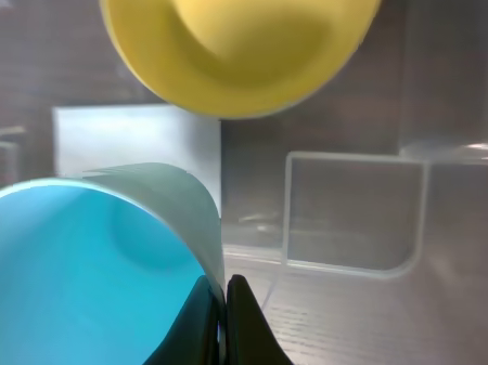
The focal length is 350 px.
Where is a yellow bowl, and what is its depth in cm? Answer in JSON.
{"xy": [232, 47], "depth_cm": 19.0}
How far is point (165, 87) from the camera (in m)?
0.16
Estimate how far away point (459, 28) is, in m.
0.18
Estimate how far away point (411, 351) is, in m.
0.21
